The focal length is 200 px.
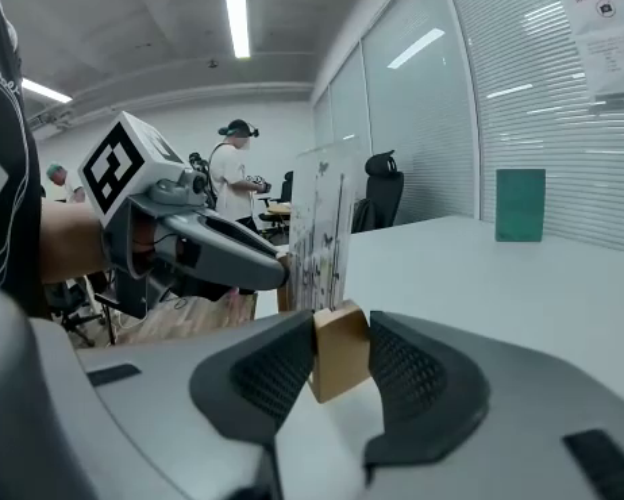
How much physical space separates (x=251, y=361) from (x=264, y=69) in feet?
14.36

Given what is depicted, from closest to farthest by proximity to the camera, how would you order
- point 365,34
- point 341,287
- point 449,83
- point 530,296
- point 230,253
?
point 341,287, point 230,253, point 530,296, point 449,83, point 365,34

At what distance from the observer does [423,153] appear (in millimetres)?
1131

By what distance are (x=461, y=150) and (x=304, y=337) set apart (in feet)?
3.97

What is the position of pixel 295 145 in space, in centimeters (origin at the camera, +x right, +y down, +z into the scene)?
(-38.6, -205.5, 374.2)

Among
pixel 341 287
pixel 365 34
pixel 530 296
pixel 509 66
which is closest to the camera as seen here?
pixel 341 287

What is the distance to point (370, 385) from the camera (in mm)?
251

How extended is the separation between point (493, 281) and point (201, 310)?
2060 millimetres

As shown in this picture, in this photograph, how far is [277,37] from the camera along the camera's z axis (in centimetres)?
238.5

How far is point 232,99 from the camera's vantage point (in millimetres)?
3243

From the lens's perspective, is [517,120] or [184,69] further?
[184,69]

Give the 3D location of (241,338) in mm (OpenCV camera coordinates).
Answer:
(-31, 38, 86)

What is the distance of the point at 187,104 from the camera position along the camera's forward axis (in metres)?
3.11

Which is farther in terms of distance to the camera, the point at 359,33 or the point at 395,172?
the point at 359,33

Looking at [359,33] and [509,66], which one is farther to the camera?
[359,33]

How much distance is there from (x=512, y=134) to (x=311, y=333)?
1064mm

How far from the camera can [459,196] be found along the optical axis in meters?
0.93

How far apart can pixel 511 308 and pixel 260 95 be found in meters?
4.57

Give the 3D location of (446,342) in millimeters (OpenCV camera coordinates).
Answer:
(52, 40, 70)

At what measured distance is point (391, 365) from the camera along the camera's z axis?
0.10 meters

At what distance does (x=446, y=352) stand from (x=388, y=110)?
184.8 cm

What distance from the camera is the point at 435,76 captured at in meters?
0.80

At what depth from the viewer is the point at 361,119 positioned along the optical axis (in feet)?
6.01
